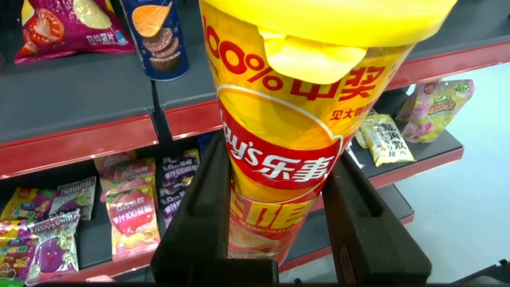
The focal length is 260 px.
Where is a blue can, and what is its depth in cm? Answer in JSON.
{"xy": [151, 14], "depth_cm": 30.0}
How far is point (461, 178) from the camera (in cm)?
139.8
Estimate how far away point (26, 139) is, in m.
0.30
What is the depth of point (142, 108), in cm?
32.5
